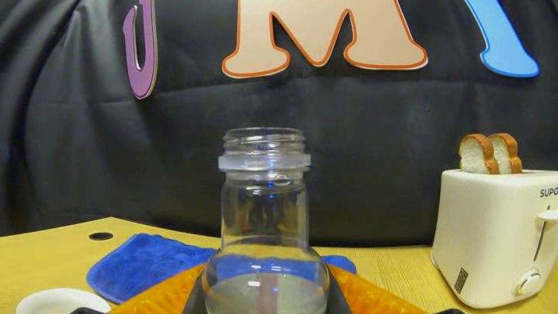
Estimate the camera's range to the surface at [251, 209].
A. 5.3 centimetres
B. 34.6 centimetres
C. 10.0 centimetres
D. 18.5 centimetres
C. 10.0 centimetres
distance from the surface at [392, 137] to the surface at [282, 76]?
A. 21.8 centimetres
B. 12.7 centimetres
A. 21.8 centimetres
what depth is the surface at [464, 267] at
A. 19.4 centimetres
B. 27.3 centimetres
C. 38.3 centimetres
A. 19.4 centimetres
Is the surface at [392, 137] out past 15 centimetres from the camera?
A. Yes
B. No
A. Yes
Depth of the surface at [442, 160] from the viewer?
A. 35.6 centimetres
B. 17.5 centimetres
A. 35.6 centimetres
